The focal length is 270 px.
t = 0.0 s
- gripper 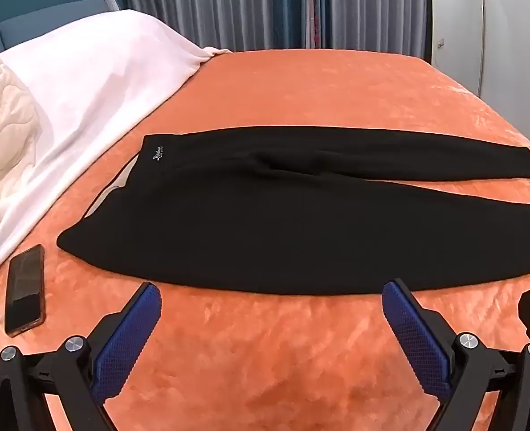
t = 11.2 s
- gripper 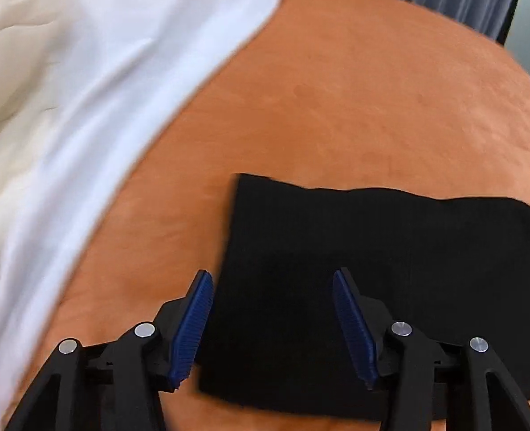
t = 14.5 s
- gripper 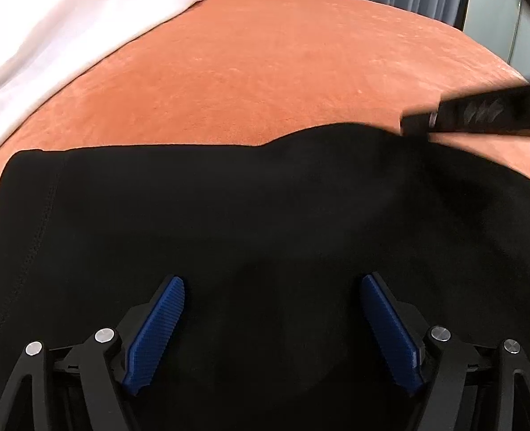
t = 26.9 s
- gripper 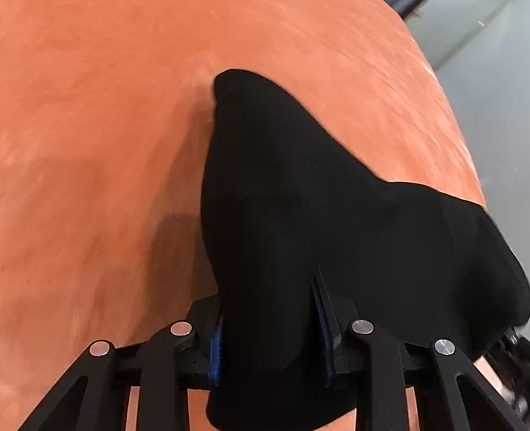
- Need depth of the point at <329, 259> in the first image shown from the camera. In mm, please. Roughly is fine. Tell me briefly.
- It's roughly 305 mm from the lens.
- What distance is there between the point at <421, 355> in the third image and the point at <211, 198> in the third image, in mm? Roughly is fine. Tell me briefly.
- That's roughly 114 mm.
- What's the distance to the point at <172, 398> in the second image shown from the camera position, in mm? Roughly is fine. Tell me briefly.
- Maybe 156 mm.
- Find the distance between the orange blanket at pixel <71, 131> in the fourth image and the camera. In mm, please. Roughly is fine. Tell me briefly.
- I'd say 155 mm.
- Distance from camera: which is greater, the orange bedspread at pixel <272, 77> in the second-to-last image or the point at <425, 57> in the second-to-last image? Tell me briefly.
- That would be the point at <425, 57> in the second-to-last image.
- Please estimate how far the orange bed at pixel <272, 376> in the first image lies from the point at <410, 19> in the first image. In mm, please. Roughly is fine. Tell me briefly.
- About 2242 mm, straight-line.
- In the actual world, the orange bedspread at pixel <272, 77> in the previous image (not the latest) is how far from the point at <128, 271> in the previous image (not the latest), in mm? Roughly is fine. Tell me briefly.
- Straight line: 236 mm.
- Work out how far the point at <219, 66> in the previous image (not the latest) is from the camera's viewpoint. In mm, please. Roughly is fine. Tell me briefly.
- About 284 mm.
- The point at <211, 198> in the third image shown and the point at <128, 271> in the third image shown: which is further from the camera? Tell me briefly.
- The point at <211, 198> in the third image shown, by depth.
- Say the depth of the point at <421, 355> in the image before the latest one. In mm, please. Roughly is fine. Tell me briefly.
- 61 mm.
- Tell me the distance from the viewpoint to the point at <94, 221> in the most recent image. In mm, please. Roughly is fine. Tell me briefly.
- It's about 148 mm away.
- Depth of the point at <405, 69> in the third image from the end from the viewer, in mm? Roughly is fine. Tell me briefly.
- Around 427 mm.
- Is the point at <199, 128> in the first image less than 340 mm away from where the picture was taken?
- No
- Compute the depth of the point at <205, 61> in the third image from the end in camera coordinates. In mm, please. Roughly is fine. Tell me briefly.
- 357 mm from the camera.
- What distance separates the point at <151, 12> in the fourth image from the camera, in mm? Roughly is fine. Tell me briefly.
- I'd estimate 230 mm.
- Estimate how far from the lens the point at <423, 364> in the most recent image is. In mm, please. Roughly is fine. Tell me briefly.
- 63 mm.
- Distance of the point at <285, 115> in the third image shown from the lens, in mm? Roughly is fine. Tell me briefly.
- Approximately 214 mm.
